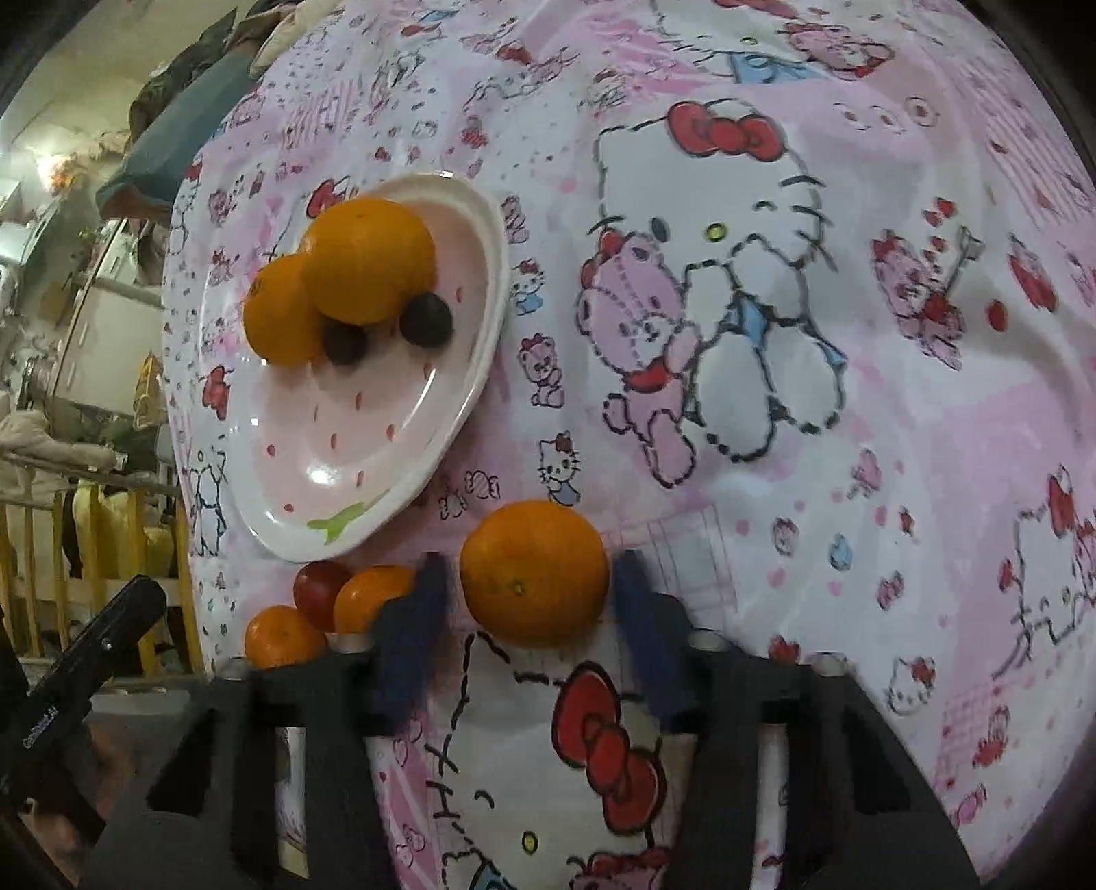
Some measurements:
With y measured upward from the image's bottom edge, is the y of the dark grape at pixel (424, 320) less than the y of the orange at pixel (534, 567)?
no
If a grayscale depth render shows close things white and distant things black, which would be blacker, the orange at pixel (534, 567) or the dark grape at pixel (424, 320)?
the dark grape
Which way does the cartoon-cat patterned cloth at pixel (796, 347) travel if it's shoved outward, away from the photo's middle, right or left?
right
